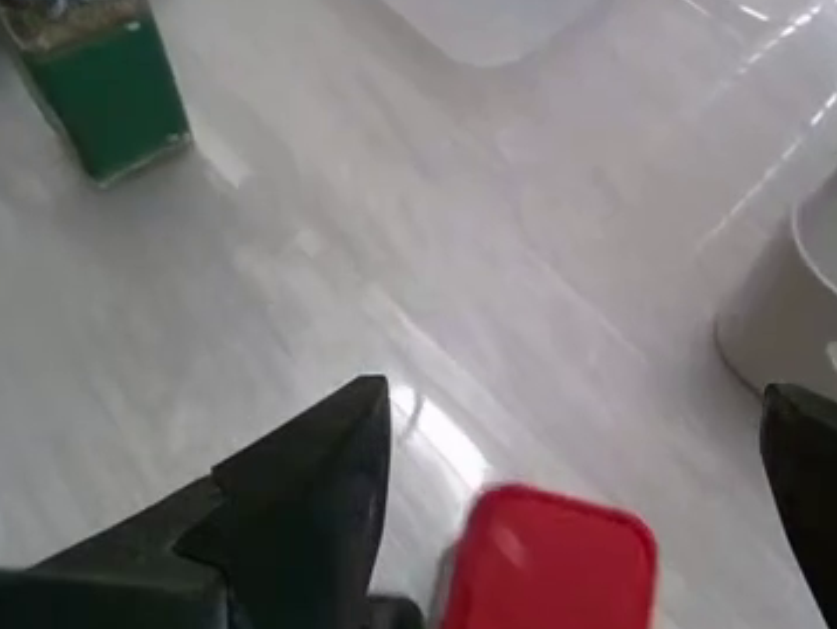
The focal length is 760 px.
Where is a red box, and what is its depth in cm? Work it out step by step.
Position in the image: (548, 585)
Edges: (440, 585), (653, 612)
Span in the image = √((653 - 440)² + (612 - 585)²) = 215 px
Actual span ≈ 4.8 cm
Depth = focal length · actual span / span in the image = 760 · 4.8 / 215 = 17.0 cm
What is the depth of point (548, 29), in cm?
37.3
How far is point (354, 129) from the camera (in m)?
0.329
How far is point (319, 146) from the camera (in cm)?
32.3
